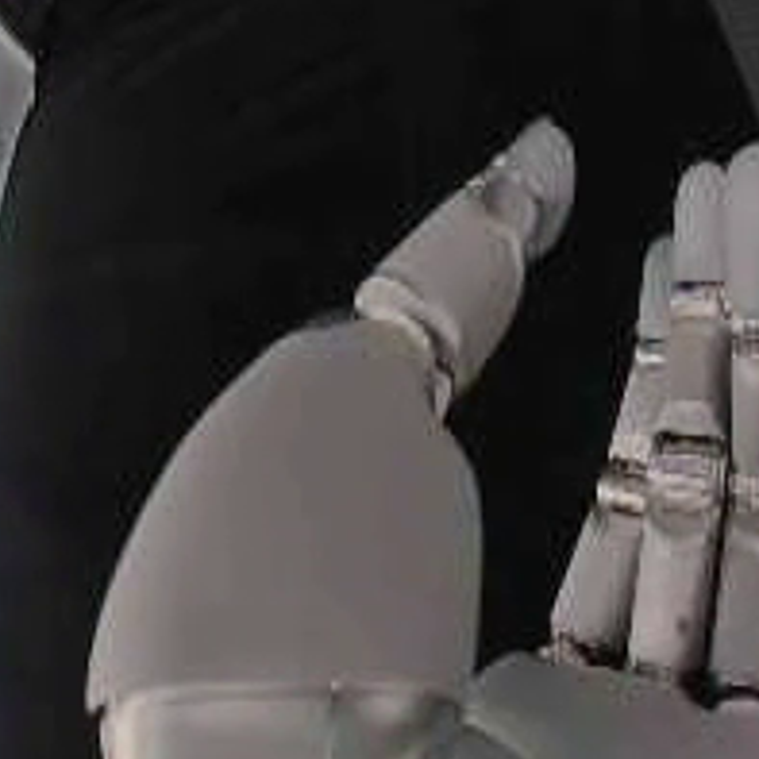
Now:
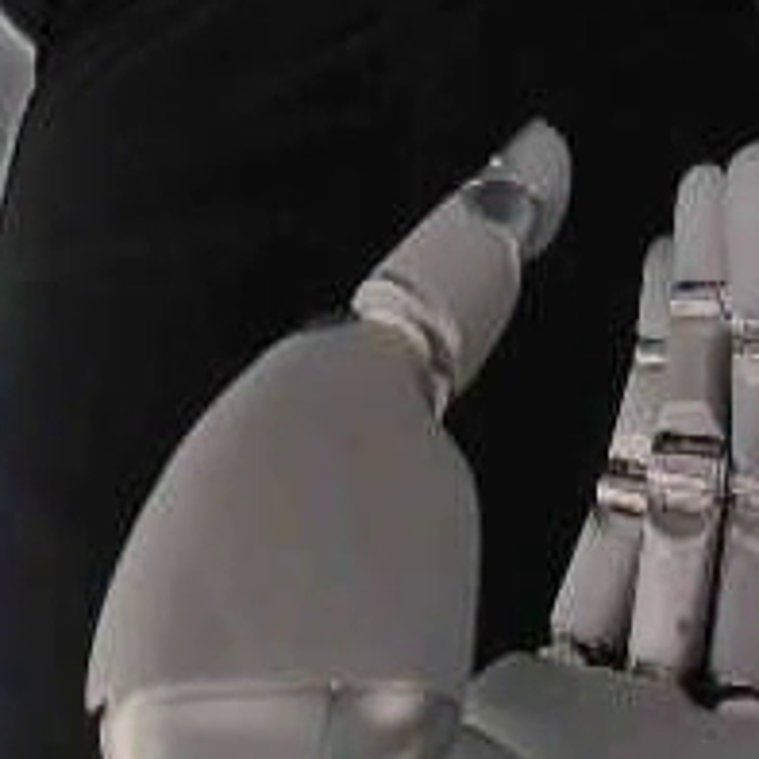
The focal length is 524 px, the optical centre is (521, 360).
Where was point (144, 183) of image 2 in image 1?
[143, 197]
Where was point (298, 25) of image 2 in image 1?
[295, 47]
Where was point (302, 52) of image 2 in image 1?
[299, 73]
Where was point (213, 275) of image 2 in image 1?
[211, 288]
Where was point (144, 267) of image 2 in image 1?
[142, 280]
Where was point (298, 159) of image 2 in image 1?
[294, 178]
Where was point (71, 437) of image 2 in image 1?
[68, 444]
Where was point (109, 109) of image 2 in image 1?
[109, 124]
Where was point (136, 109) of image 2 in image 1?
[136, 125]
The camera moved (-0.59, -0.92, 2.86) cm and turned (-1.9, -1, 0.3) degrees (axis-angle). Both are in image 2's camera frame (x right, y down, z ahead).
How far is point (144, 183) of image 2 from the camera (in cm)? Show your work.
Same point in image 1: (143, 197)
Lens distortion: too large to triangulate
Estimated depth ≈ 88.0 cm
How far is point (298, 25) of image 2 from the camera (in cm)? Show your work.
Same point in image 1: (295, 47)
Lens distortion: too large to triangulate
Estimated depth ≈ 88.7 cm
